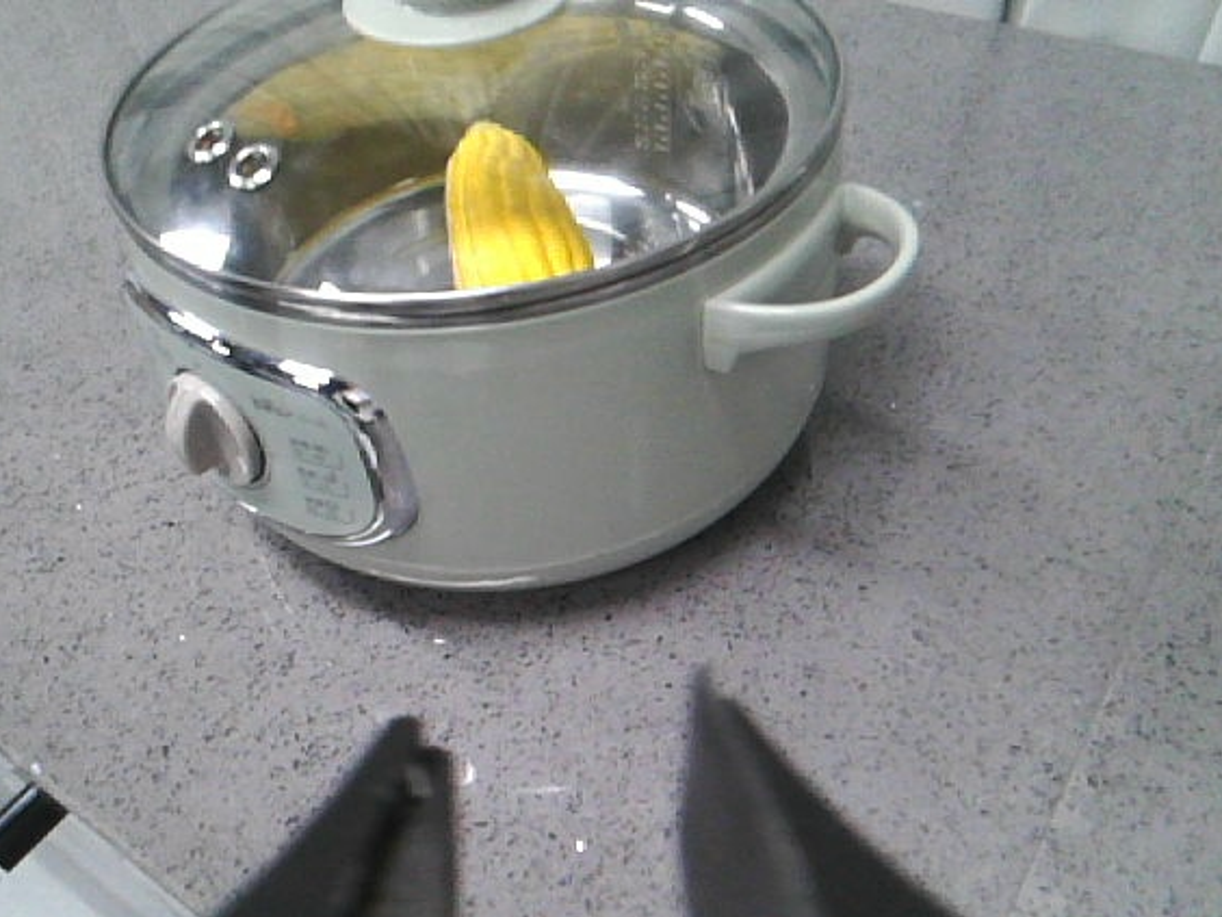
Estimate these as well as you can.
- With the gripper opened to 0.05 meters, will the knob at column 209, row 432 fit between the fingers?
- yes
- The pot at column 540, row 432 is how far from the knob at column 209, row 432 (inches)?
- approximately 4.0 inches
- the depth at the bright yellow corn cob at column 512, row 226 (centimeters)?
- approximately 37.2 centimeters
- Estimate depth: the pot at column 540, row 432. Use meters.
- approximately 0.302 meters
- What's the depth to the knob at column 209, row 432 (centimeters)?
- approximately 32.1 centimeters
